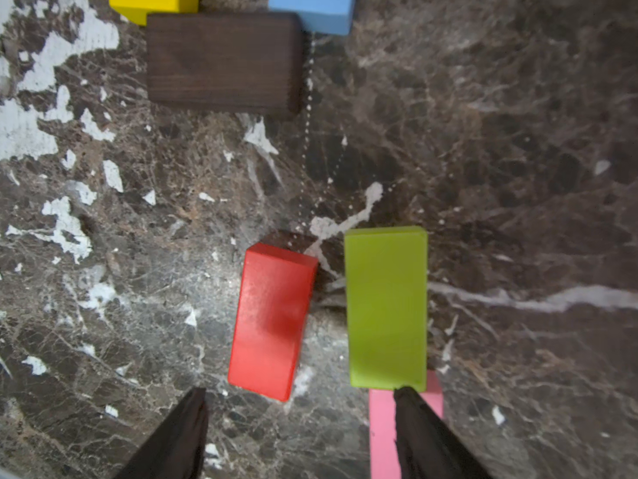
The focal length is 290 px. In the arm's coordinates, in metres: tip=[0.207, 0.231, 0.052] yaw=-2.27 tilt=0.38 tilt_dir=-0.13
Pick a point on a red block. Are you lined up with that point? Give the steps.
Red block: pixel (271, 320)
Spot straight below the gripper: (320, 341)
Error right in the image ≈ -0.019 m
Error up in the image ≈ 0.014 m
Image right, in the arm's axes = (cos(yaw), sin(yaw)) = (cos(-2.27), sin(-2.27)) = (-0.644, -0.765)
Image up, in the arm's axes = (-sin(yaw), cos(yaw)) = (0.765, -0.644)
Move = error right * image right + error up * image up = -0.019 * (-0.644, -0.765) + 0.014 * (0.765, -0.644) = (0.023, 0.006) m
Goal = tip + move = (0.207, 0.231) + (0.023, 0.006) = (0.230, 0.237) m
Length of the move = sqrt(0.023^2 + 0.006^2) = 0.024 m
Lined up (within 0.02 m)? 0.024 >= 0.02, so no
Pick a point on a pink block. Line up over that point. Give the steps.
Pink block: pixel (382, 442)
Spot straight below the gripper: (320, 341)
Error right in the image ≈ 0.029 m
Error up in the image ≈ -0.034 m
Image right, in the arm's axes = (cos(yaw), sin(yaw)) = (cos(-2.27), sin(-2.27)) = (-0.644, -0.765)
Image up, in the arm's axes = (-sin(yaw), cos(yaw)) = (0.765, -0.644)
Move = error right * image right + error up * image up = 0.029 * (-0.644, -0.765) + (-0.034) * (0.765, -0.644) = (-0.045, 0.000) m
Goal = tip + move = (0.207, 0.231) + (-0.045, 0.000) = (0.162, 0.231) m
Length of the move = sqrt((-0.045)^2 + 0.000^2) = 0.045 m
Already lined up (within 0.02 m)? 0.045 >= 0.02, so no
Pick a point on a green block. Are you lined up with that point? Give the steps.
Green block: pixel (386, 306)
Spot straight below the gripper: (320, 341)
Error right in the image ≈ 0.028 m
Error up in the image ≈ 0.024 m
Image right, in the arm's axes = (cos(yaw), sin(yaw)) = (cos(-2.27), sin(-2.27)) = (-0.644, -0.765)
Image up, in the arm's axes = (-sin(yaw), cos(yaw)) = (0.765, -0.644)
Move = error right * image right + error up * image up = 0.028 * (-0.644, -0.765) + 0.024 * (0.765, -0.644) = (0.000, -0.037) m
Goal = tip + move = (0.207, 0.231) + (0.000, -0.037) = (0.207, 0.194) m
Length of the move = sqrt(0.000^2 + (-0.037)^2) = 0.037 m
Lined up (within 0.02 m)? 0.037 >= 0.02, so no
